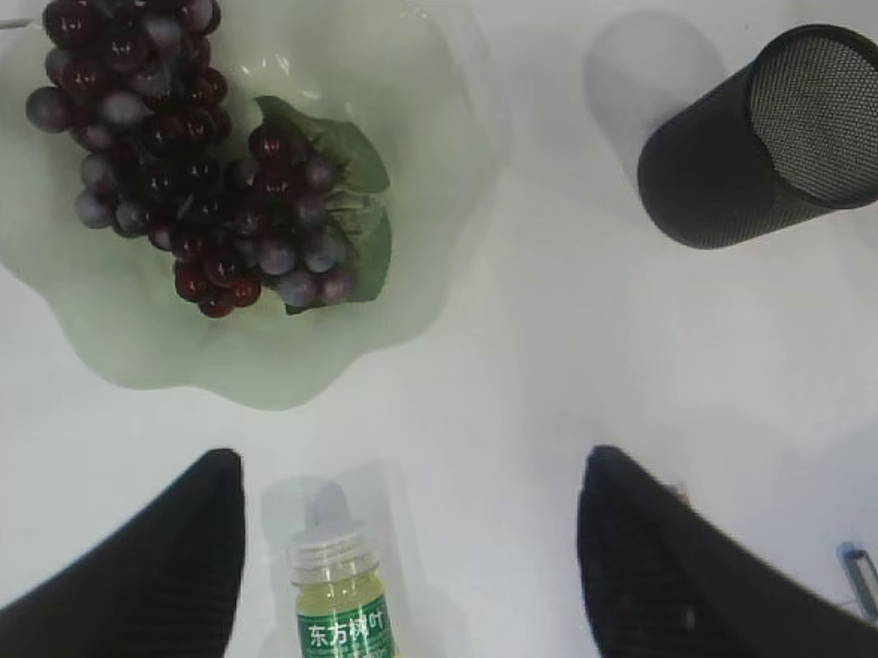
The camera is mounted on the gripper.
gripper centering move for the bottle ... 25 millimeters left and 173 millimeters down
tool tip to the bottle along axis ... 141 millimeters
